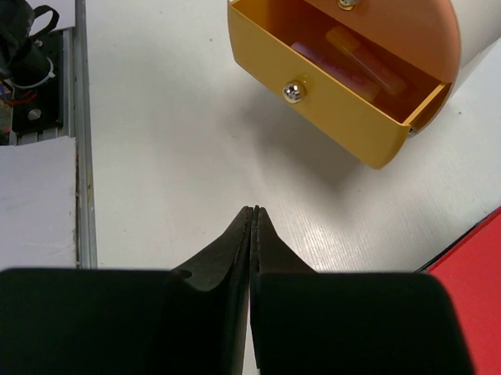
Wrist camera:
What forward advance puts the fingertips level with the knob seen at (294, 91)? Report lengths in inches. Close to 7.5 inches.
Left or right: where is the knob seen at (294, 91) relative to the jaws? Should be right.
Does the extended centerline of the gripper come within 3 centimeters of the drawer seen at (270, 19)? no
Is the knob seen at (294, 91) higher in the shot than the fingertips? Yes.
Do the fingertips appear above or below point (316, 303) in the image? In the image, the fingertips are above point (316, 303).
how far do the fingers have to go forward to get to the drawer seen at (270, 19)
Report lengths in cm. The drawer seen at (270, 19) is 30.5 centimeters ahead.
